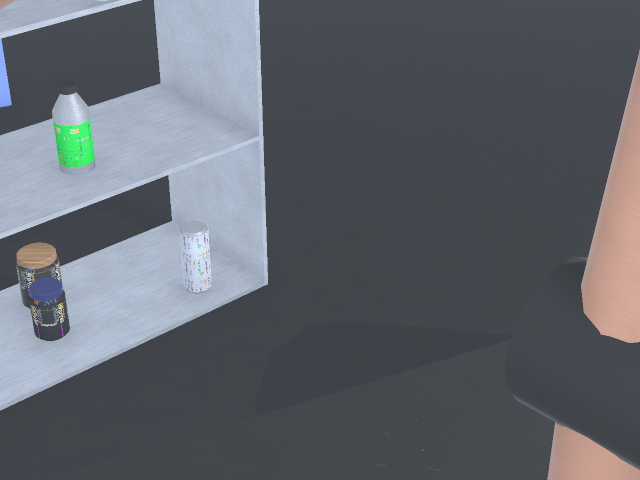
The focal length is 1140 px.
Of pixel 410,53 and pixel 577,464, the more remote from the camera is pixel 410,53.
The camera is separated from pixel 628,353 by 632 millimeters.
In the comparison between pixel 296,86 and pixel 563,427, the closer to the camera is pixel 563,427.
